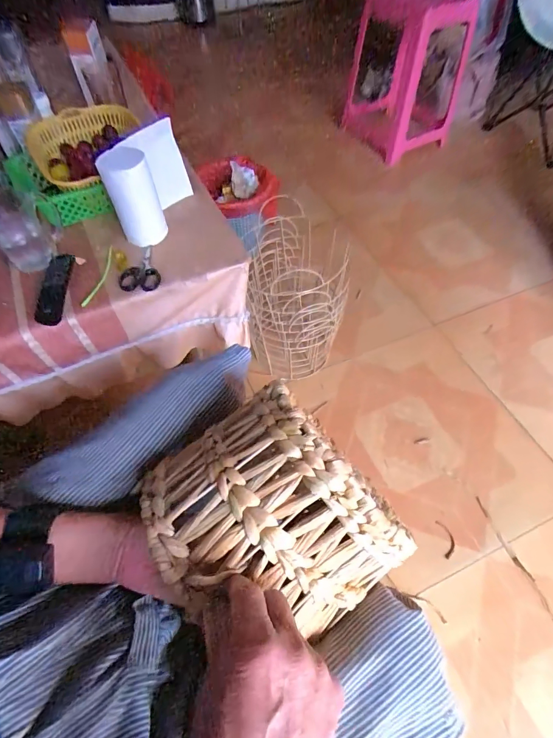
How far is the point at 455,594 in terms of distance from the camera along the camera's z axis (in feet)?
2.292

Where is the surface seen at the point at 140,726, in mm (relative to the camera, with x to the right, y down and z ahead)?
(-110, 291, 267)

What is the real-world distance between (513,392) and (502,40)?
1706 millimetres

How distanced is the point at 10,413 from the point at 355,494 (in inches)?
25.29

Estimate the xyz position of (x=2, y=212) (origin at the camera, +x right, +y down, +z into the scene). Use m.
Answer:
(-0.429, -0.239, 0.615)

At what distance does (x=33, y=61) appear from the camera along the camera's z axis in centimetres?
96.3

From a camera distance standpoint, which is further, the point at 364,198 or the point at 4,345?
the point at 364,198

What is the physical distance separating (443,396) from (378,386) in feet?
0.562

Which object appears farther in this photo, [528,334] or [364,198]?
[364,198]

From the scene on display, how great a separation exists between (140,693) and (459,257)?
4.500 feet

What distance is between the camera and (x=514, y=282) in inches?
46.78

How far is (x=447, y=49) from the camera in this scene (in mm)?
1682

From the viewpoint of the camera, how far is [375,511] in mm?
286

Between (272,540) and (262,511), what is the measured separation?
0.080 feet

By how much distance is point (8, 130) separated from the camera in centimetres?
73.9

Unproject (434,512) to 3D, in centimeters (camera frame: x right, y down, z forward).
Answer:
(36.2, 33.0, 78.9)

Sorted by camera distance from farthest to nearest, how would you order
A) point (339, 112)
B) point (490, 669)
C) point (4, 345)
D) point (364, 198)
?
point (339, 112) → point (364, 198) → point (490, 669) → point (4, 345)

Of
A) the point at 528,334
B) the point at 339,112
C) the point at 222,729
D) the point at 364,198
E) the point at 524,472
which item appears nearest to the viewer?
the point at 222,729

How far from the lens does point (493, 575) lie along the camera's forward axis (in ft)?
2.337

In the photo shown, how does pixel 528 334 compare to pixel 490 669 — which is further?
pixel 528 334

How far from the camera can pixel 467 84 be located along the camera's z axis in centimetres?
164.9

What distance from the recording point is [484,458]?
0.863 metres

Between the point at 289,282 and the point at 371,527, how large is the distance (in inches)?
33.32
